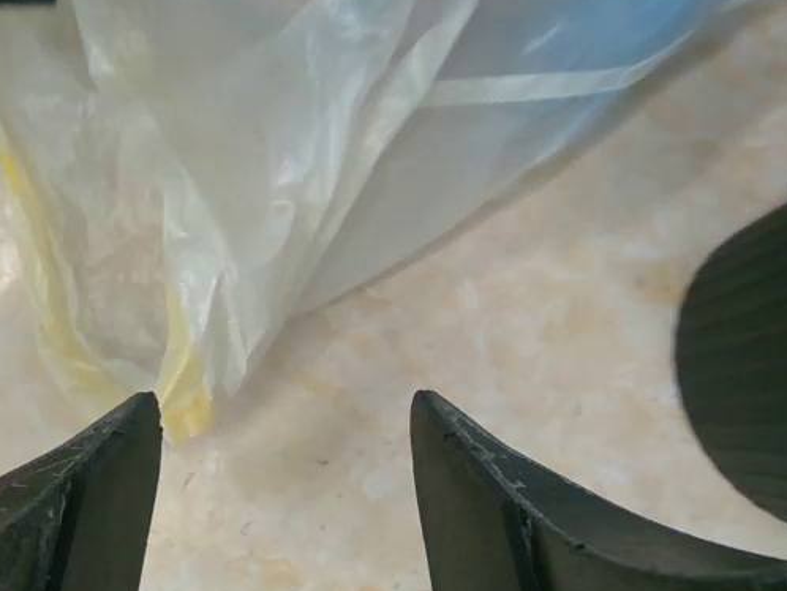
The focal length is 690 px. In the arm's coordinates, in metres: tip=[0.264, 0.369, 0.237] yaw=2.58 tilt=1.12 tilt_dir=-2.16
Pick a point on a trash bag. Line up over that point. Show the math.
Trash bag: pixel (277, 94)
Going straight down, the gripper lands at: (268, 453)
Gap right in the picture: about 0.000 m
Gap up in the picture: about 0.132 m
Picture right, in the arm's axes = (cos(yaw), sin(yaw)) = (cos(2.58), sin(2.58)) = (-0.846, 0.533)
Picture up, in the arm's axes = (-sin(yaw), cos(yaw)) = (-0.533, -0.846)
Move = gap right * picture right + gap up * picture up = 0.000 * (-0.846, 0.533) + 0.132 * (-0.533, -0.846) = (-0.070, -0.112) m
Target = tip + move = (0.264, 0.369) + (-0.070, -0.112) = (0.194, 0.257) m
Distance to move = sqrt((-0.070)^2 + (-0.112)^2) = 0.132 m
Lined up before the move (within 0.02 m)? 0.132 >= 0.02, so no
